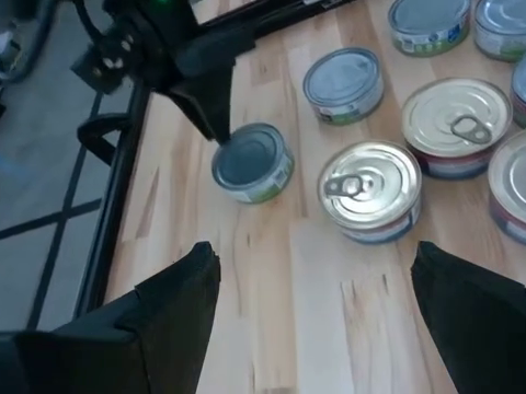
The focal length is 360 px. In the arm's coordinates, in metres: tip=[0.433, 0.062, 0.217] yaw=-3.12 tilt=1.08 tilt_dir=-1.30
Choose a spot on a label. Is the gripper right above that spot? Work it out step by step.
Label: at (385, 234)
Where the gripper would land: (412, 384)
Error right in the image ≈ 0.005 m (measured in the arm's xy plane; from this camera angle, the point appears left of the landing spot)
Error up in the image ≈ 0.108 m
Image right, in the arm's axes = (cos(yaw), sin(yaw)) = (cos(-3.12), sin(-3.12)) = (-1.000, -0.022)
Image up, in the arm's axes = (-sin(yaw), cos(yaw)) = (0.022, -1.000)
Move = error right × image right + error up × image up = 0.005 × (-1.000, -0.022) + 0.108 × (0.022, -1.000) = (-0.003, -0.108) m
Target = tip + move = (0.433, 0.062) + (-0.003, -0.108) = (0.430, -0.046) m
Distance to move = √((-0.003)² + (-0.108)²) = 0.108 m
Lined up (within 0.02 m)? 0.108 ≥ 0.02, so no
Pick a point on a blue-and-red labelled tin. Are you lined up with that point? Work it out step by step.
Blue-and-red labelled tin: at (458, 113)
Where the gripper would land: (412, 384)
Error right in the image ≈ 0.088 m
Error up in the image ≈ 0.189 m
Image right, in the arm's axes = (cos(yaw), sin(yaw)) = (cos(-3.12), sin(-3.12)) = (-1.000, -0.022)
Image up, in the arm's axes = (-sin(yaw), cos(yaw)) = (0.022, -1.000)
Move = error right × image right + error up × image up = 0.088 × (-1.000, -0.022) + 0.189 × (0.022, -1.000) = (-0.084, -0.191) m
Target = tip + move = (0.433, 0.062) + (-0.084, -0.191) = (0.349, -0.129) m
Distance to move = √((-0.084)² + (-0.191)²) = 0.209 m
Lined up (within 0.02 m)? 0.209 ≥ 0.02, so no
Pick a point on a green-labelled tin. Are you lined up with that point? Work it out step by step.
Green-labelled tin: at (253, 159)
Where the gripper would land: (412, 384)
Error right in the image ≈ -0.105 m
Error up in the image ≈ 0.212 m
Image right, in the arm's axes = (cos(yaw), sin(yaw)) = (cos(-3.12), sin(-3.12)) = (-1.000, -0.022)
Image up, in the arm's axes = (-sin(yaw), cos(yaw)) = (0.022, -1.000)
Move = error right × image right + error up × image up = -0.105 × (-1.000, -0.022) + 0.212 × (0.022, -1.000) = (0.110, -0.210) m
Target = tip + move = (0.433, 0.062) + (0.110, -0.210) = (0.543, -0.148) m
Distance to move = √(0.110² + (-0.210)²) = 0.237 m
Lined up (within 0.02 m)? 0.237 ≥ 0.02, so no
